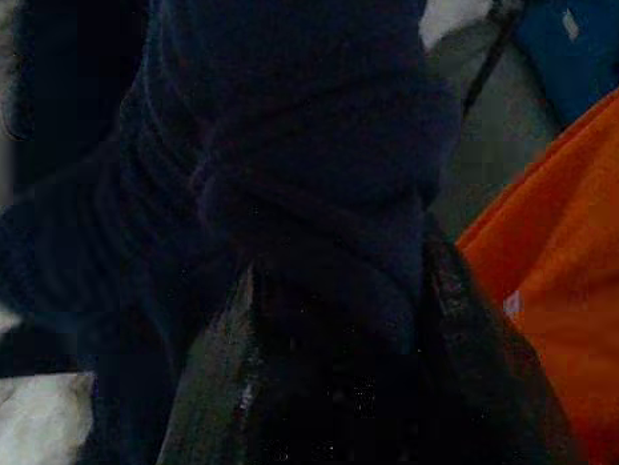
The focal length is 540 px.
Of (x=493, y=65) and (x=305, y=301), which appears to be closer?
(x=305, y=301)

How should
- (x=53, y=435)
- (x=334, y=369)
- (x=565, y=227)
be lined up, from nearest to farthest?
(x=334, y=369) < (x=565, y=227) < (x=53, y=435)

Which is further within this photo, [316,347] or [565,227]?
[565,227]

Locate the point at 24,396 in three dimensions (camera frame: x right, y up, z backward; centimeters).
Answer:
(-36.3, -20.8, -69.2)

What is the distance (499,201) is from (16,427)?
63.9 centimetres

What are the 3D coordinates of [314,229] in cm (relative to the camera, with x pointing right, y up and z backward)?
(0.1, 0.0, -6.2)

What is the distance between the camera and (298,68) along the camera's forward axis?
0.214 feet

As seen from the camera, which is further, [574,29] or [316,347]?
[574,29]

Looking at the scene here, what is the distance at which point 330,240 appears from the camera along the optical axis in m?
0.062

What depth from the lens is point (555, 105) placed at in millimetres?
815

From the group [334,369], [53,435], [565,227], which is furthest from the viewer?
[53,435]

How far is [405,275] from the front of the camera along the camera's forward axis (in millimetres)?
64

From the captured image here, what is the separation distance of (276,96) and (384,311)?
0.029 metres

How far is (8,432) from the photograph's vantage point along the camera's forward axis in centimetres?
66.6

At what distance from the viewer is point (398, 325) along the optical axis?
62 mm

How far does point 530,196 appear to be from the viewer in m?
0.311

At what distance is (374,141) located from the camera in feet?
0.208

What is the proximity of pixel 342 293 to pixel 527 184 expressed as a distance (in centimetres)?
28.2

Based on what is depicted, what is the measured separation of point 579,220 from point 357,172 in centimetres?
25.8

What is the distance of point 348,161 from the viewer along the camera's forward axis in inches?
2.47

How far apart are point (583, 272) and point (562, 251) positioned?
18 mm

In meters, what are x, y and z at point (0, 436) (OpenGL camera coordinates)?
(-0.375, -0.247, -0.661)
